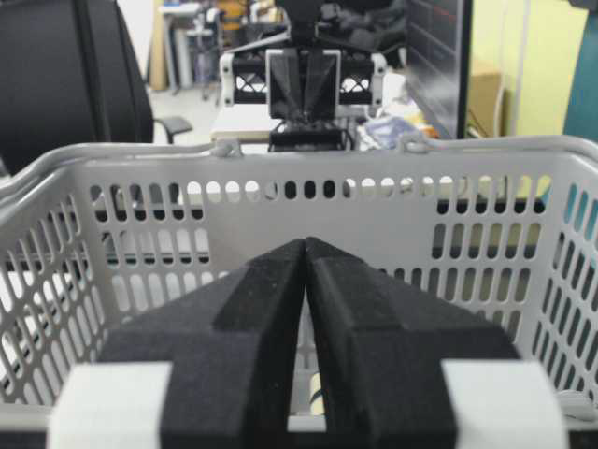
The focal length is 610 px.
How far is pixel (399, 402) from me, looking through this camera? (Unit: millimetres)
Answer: The depth is 78 mm.
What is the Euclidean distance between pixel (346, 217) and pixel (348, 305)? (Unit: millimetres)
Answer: Around 395 mm, point to point.
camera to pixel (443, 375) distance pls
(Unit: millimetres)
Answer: Its depth is about 79 mm.
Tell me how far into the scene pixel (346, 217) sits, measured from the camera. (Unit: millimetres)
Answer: That's 494 mm.
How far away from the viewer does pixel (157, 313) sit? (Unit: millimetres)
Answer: The depth is 98 mm.
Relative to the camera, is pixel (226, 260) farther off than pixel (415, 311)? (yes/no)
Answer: Yes
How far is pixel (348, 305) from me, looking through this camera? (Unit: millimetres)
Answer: That's 101 mm.
